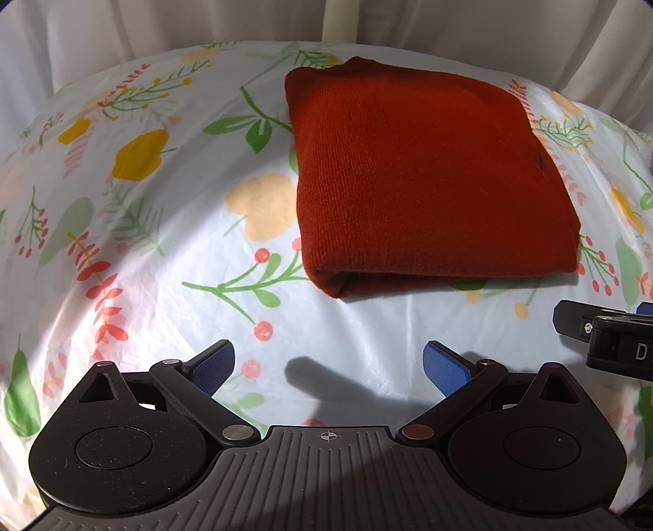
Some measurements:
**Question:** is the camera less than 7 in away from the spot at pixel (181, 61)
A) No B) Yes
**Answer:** A

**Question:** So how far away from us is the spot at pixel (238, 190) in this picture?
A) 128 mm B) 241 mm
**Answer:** B

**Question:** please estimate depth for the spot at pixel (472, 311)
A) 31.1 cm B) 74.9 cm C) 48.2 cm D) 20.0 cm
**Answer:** D

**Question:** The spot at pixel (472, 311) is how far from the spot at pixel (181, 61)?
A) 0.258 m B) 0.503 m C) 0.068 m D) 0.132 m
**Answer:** B

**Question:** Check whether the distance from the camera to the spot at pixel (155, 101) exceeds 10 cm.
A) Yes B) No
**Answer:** A

